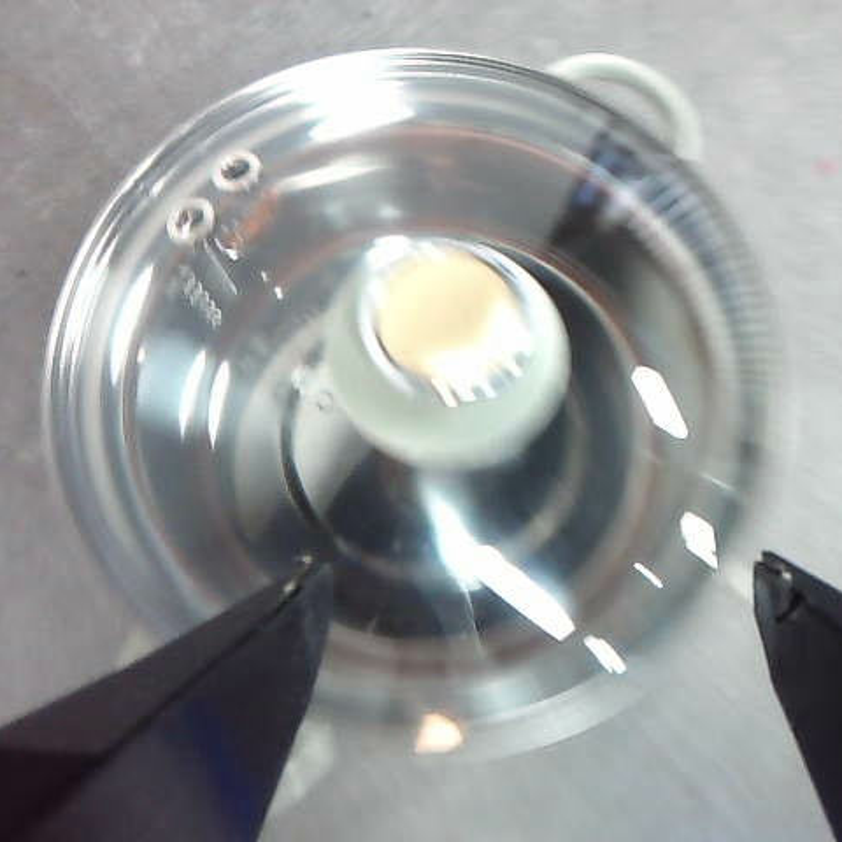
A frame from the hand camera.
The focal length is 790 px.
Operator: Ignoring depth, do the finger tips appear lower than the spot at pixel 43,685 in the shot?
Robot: Nope.
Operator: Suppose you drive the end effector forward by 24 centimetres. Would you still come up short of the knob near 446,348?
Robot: Nope.
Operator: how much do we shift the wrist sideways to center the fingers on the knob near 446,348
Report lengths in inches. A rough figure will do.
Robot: 1 left
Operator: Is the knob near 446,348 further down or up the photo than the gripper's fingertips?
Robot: Up.
